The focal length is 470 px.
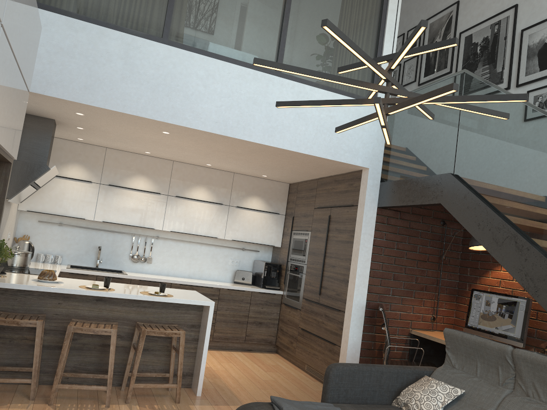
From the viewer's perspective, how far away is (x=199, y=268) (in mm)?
6756

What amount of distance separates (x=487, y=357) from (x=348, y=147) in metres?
2.46

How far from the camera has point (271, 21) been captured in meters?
4.74

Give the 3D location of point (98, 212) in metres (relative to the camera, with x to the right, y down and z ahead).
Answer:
(-2.21, 0.09, 5.98)

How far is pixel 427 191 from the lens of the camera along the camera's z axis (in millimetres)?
4363

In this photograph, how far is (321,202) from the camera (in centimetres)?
594

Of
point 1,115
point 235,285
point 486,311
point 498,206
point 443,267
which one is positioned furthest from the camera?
point 235,285

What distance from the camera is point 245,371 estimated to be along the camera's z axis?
5341 millimetres

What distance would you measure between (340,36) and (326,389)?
2.53m

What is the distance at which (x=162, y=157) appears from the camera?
625 centimetres

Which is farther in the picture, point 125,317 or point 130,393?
point 125,317

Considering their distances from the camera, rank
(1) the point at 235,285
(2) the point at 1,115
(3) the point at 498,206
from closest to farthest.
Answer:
1. (2) the point at 1,115
2. (3) the point at 498,206
3. (1) the point at 235,285

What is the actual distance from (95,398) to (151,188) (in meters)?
2.98

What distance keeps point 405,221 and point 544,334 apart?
1.68 meters

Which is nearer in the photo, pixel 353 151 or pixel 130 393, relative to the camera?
pixel 130 393

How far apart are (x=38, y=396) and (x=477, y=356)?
3.37 metres

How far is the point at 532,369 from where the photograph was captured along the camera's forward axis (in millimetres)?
2975

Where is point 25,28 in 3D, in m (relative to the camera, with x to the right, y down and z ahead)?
(-1.17, -0.83, 2.23)

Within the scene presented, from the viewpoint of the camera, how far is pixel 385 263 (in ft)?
16.7

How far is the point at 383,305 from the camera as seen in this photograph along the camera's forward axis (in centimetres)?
506

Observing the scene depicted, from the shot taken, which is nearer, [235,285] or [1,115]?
[1,115]

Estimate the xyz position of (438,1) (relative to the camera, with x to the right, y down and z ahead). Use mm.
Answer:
(2312, -2850, 6625)

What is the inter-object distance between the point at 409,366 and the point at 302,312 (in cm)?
240
